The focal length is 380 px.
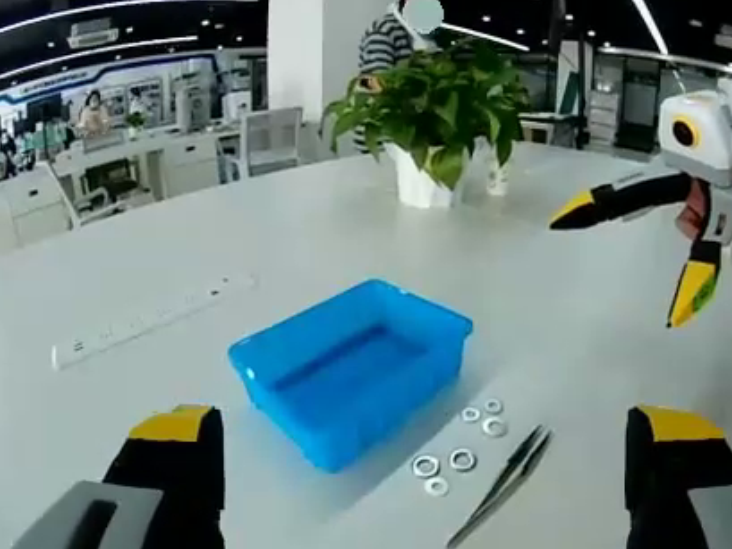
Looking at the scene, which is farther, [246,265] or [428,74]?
[428,74]

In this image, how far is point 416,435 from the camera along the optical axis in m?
0.264

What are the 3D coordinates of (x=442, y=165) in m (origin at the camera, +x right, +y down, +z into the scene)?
(0.130, -0.187, 0.621)

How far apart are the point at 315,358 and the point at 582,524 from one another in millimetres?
261

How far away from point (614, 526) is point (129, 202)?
339.1 centimetres

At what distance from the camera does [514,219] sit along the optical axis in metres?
0.675

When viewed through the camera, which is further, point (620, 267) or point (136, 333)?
point (620, 267)

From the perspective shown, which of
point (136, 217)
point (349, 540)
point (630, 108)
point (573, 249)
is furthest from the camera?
point (630, 108)

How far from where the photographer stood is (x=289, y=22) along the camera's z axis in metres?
2.964

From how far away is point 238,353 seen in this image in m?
0.289

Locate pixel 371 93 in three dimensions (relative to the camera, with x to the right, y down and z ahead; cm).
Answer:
(0.2, -32.9, 63.8)

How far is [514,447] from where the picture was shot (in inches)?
9.49

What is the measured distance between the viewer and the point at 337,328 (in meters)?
0.355

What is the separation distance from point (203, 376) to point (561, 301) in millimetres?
401

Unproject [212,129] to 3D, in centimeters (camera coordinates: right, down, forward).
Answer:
(-120.1, -105.5, 255.5)

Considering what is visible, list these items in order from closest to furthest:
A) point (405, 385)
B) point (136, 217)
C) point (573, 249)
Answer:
point (405, 385) < point (573, 249) < point (136, 217)

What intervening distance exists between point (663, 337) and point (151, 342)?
1.856 feet

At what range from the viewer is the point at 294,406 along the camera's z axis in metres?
0.292

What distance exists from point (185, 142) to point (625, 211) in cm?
265.0

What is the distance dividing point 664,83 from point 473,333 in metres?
6.214

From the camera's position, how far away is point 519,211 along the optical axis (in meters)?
0.707

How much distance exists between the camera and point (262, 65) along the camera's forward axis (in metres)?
5.407
